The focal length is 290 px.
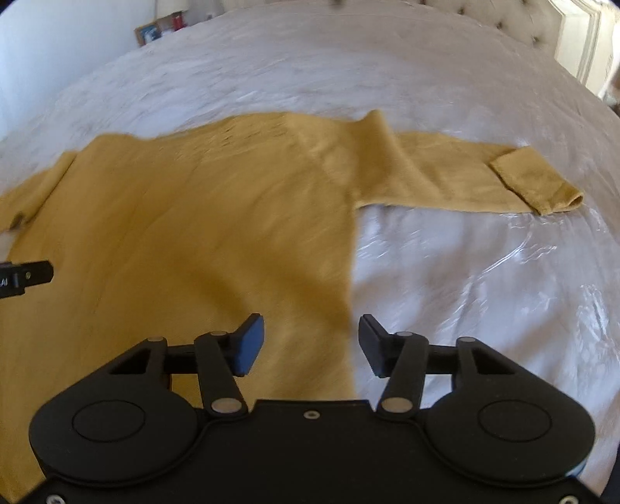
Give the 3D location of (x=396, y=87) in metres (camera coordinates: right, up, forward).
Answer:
(0.121, 0.253, 0.362)

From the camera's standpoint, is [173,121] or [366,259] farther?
[173,121]

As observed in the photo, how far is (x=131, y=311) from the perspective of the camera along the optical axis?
6.11 inches

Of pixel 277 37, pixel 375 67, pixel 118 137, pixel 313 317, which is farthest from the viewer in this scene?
pixel 277 37

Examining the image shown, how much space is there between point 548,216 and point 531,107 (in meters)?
0.31

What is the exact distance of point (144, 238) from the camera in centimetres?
18.9

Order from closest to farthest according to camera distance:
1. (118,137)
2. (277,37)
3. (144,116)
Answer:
(118,137) → (144,116) → (277,37)

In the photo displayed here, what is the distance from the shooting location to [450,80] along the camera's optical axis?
1.291ft

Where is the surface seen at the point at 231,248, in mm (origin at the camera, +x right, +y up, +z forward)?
(-55, 6, 184)

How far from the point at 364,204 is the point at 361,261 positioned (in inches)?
2.03

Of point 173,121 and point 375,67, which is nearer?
point 173,121

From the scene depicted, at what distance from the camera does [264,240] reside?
0.618 feet

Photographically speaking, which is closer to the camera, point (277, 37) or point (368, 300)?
point (368, 300)

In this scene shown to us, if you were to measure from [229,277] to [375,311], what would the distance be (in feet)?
0.29

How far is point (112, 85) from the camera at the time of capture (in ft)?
1.47

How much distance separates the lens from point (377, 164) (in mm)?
232

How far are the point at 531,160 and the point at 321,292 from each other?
0.29 m

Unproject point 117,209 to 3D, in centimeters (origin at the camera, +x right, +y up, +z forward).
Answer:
(-17.6, 4.3, 20.9)

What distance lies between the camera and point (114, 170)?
243 mm

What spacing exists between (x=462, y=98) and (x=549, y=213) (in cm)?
24.8

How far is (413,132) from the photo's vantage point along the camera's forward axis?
0.28 meters

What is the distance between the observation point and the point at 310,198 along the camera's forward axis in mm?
212
